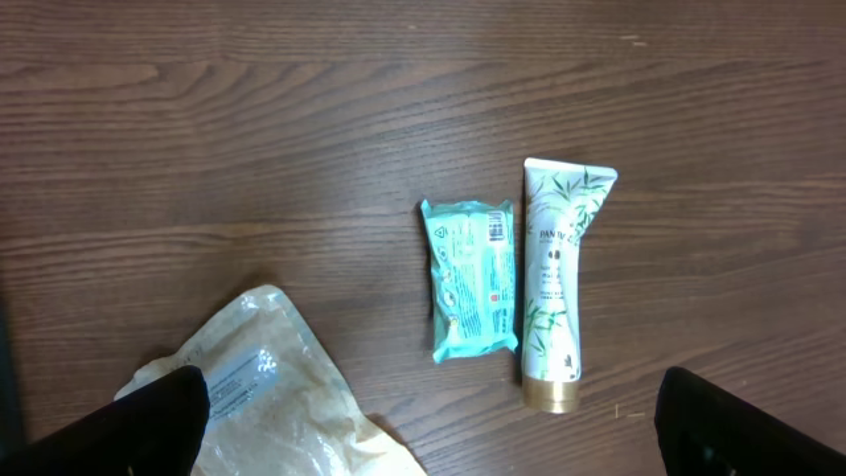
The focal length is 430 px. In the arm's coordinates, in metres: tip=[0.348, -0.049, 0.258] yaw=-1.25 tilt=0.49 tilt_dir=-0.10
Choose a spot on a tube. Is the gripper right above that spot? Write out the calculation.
Tube: pixel (569, 187)
Spot straight below the gripper: (356, 275)
Gap right in the image ≈ 0.174 m
Gap up in the image ≈ 0.074 m
Image right, in the arm's axes = (cos(yaw), sin(yaw)) = (cos(-1.25), sin(-1.25)) = (0.315, -0.949)
Image up, in the arm's axes = (-sin(yaw), cos(yaw)) = (0.949, 0.315)
Move = gap right * image right + gap up * image up = 0.174 * (0.315, -0.949) + 0.074 * (0.949, 0.315) = (0.125, -0.142) m
Target = tip + move = (0.348, -0.049) + (0.125, -0.142) = (0.473, -0.191) m
Distance to move = sqrt(0.125^2 + (-0.142)^2) = 0.189 m
Lined up (within 0.02 m)? 0.189 >= 0.02, so no
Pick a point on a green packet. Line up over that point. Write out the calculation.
Green packet: pixel (468, 225)
Spot straight below the gripper: (356, 275)
Gap right in the image ≈ 0.088 m
Gap up in the image ≈ 0.042 m
Image right, in the arm's axes = (cos(yaw), sin(yaw)) = (cos(-1.25), sin(-1.25)) = (0.315, -0.949)
Image up, in the arm's axes = (-sin(yaw), cos(yaw)) = (0.949, 0.315)
Move = gap right * image right + gap up * image up = 0.088 * (0.315, -0.949) + 0.042 * (0.949, 0.315) = (0.068, -0.070) m
Target = tip + move = (0.348, -0.049) + (0.068, -0.070) = (0.416, -0.119) m
Distance to move = sqrt(0.068^2 + (-0.070)^2) = 0.098 m
Lined up to begin with (within 0.02 m)? 0.098 >= 0.02, so no
